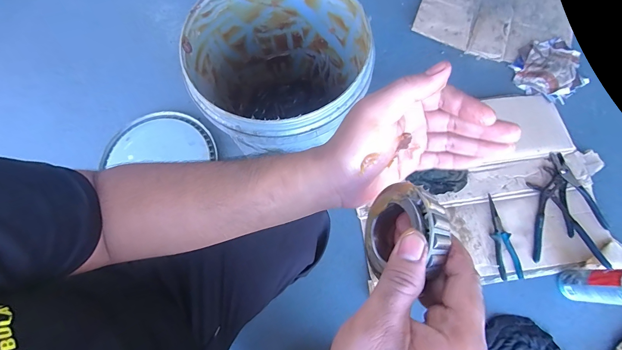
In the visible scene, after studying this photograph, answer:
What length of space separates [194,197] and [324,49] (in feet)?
1.755

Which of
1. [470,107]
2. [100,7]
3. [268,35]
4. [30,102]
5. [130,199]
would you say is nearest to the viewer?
[470,107]

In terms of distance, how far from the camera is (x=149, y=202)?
273mm

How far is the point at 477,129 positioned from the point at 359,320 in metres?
0.180

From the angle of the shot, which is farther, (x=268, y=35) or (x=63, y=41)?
(x=63, y=41)

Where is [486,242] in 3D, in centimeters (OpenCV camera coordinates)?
(42.7, 16.4, 76.5)

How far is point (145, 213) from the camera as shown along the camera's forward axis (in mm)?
276

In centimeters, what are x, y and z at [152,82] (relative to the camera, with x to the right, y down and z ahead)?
(-45.7, -26.7, 90.7)

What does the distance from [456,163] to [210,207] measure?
220 mm

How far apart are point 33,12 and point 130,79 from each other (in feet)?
1.563

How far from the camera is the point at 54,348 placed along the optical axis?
0.679ft

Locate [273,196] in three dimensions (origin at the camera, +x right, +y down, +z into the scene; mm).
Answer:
(-31, 18, 258)

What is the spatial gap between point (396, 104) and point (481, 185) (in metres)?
0.705

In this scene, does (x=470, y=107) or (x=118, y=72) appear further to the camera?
(x=118, y=72)

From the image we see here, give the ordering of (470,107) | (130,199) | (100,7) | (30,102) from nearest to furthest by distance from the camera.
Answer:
(470,107) < (130,199) < (30,102) < (100,7)

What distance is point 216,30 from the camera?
59.4 centimetres

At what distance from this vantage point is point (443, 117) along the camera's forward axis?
26.6cm

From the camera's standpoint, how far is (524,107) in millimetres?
877

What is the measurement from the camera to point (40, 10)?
104.0 cm

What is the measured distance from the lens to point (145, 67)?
935 mm

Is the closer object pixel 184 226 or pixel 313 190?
pixel 313 190

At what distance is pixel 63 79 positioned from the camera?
0.959m

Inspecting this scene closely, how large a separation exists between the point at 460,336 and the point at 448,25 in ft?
3.391
